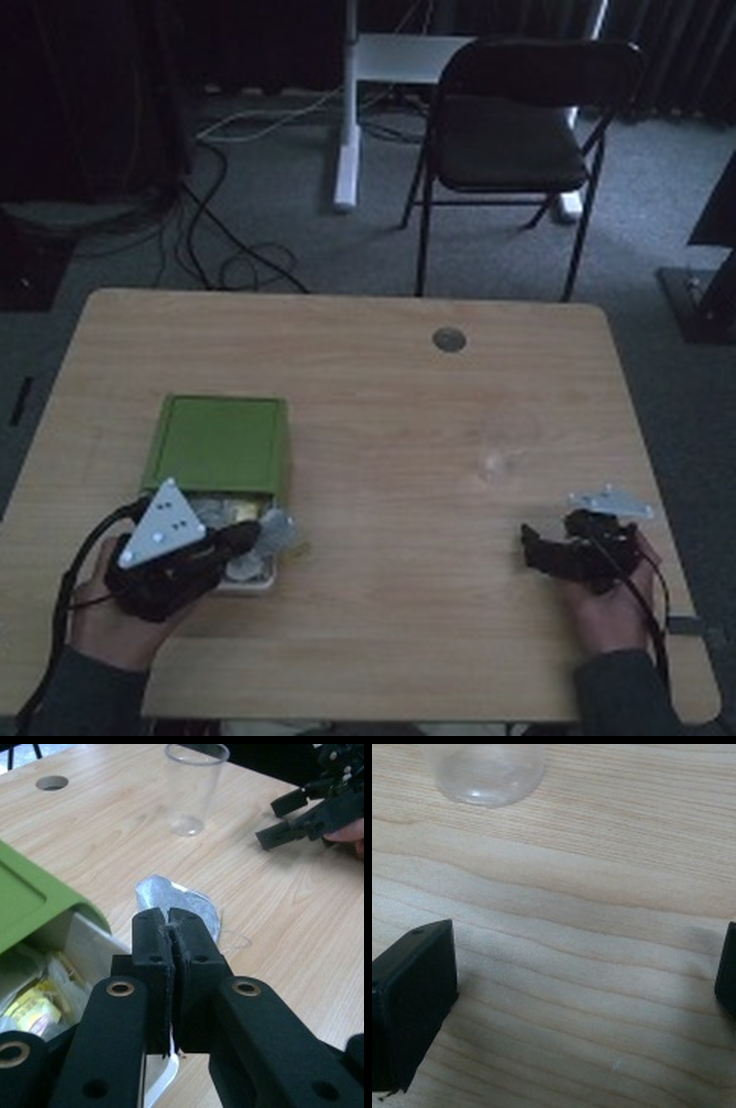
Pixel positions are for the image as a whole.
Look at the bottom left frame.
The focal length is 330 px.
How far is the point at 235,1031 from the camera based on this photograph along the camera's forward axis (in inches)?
2.62

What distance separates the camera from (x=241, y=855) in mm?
402

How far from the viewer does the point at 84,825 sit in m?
0.41

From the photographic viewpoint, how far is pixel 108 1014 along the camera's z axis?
63 millimetres

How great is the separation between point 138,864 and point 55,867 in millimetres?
94

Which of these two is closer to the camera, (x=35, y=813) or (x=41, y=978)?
(x=41, y=978)

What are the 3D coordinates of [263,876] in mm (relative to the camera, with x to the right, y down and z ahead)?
(88, -55, 381)

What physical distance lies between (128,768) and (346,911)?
38.7 cm

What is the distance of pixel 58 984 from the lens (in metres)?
0.18

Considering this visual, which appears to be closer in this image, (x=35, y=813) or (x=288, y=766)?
(x=35, y=813)

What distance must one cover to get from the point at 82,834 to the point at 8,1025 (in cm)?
28.3

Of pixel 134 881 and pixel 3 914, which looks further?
pixel 134 881

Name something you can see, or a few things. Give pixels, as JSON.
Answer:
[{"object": "silvery tea-bag packet", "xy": [176, 899]}, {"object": "clear cup", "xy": [196, 785]}]

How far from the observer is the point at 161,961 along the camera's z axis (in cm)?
8.0

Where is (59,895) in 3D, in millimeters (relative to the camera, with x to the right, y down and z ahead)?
(-59, -15, 151)

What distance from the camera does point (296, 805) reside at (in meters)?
0.45

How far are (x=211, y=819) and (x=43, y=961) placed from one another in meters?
0.33

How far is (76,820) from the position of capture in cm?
41.7
